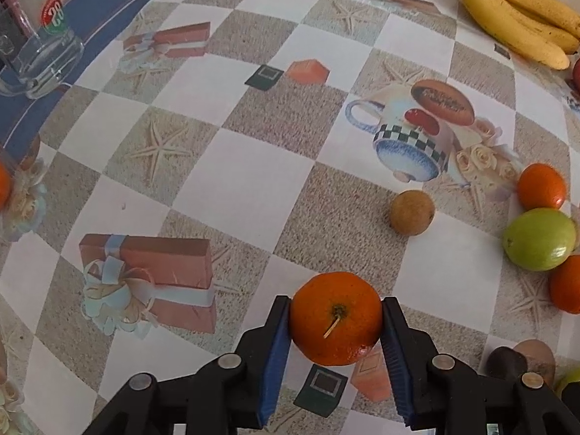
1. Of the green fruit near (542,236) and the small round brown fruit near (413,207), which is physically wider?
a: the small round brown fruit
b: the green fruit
b
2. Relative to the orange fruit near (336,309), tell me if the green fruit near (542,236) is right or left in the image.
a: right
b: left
a
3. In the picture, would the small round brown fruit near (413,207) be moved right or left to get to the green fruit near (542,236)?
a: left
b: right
b
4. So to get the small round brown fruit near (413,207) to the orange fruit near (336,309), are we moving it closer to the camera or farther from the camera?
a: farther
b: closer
b
